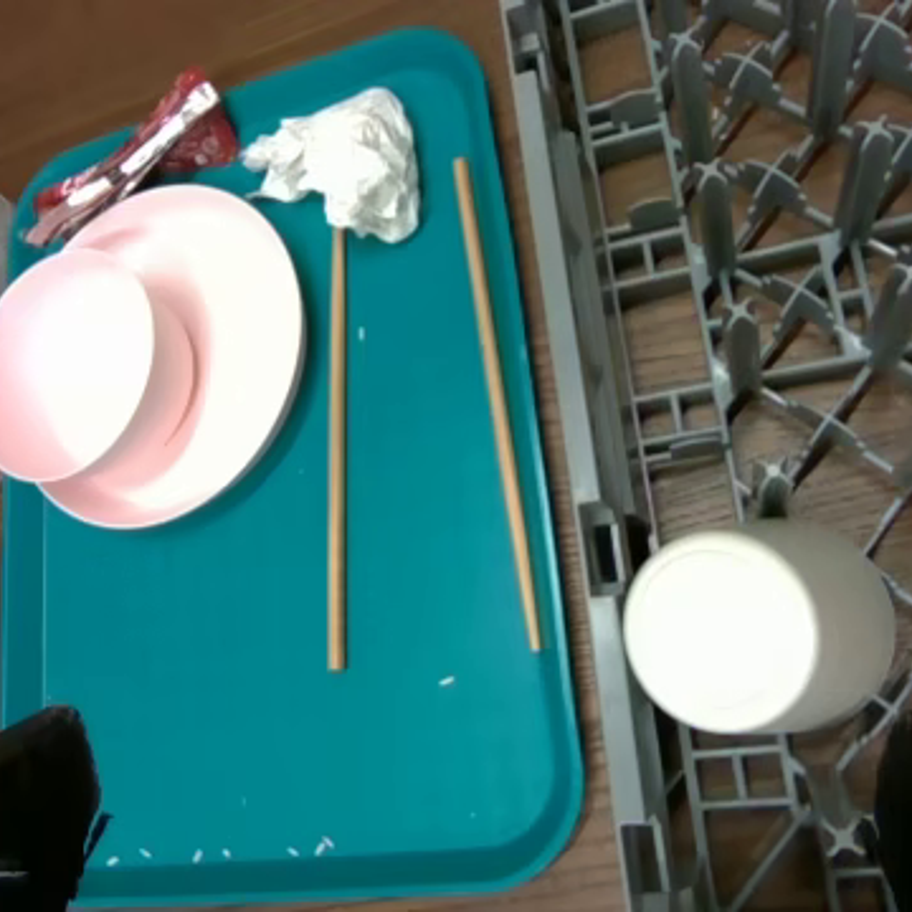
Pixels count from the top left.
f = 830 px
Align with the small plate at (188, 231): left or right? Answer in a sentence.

It's left for the small plate at (188, 231).

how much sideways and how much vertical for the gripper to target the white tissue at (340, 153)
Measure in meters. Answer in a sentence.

Move 0.070m to the left and 0.038m up to align with the white tissue at (340, 153).

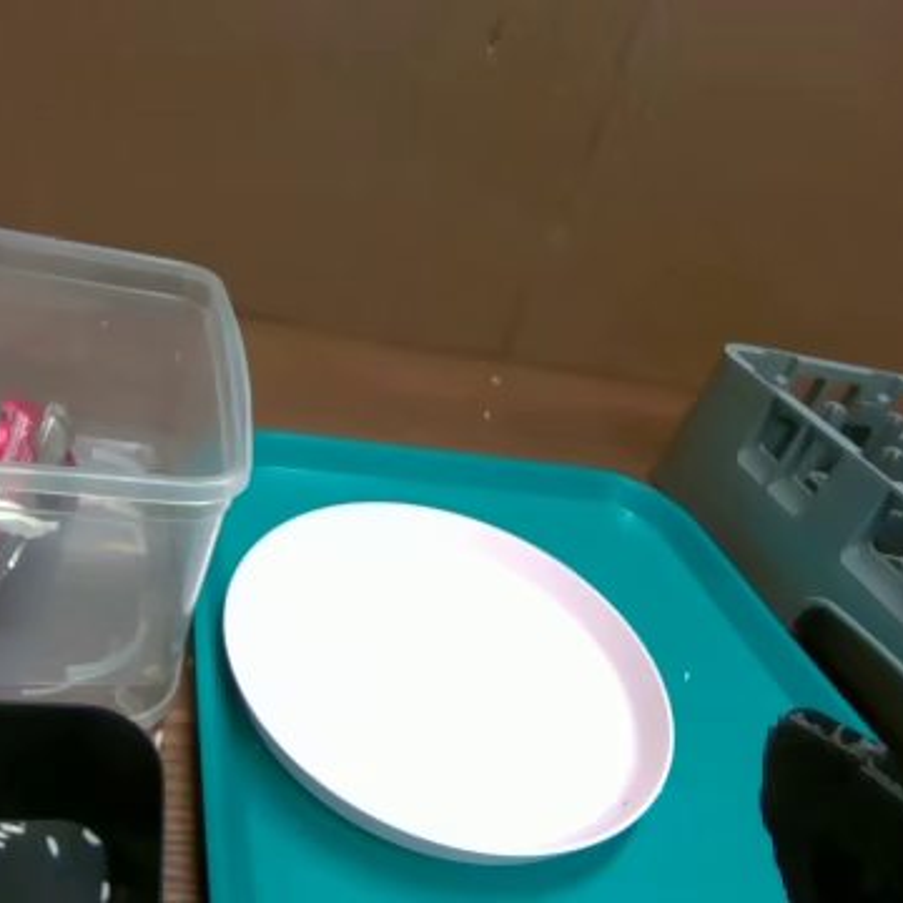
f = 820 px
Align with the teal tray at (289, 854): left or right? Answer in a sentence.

It's left for the teal tray at (289, 854).

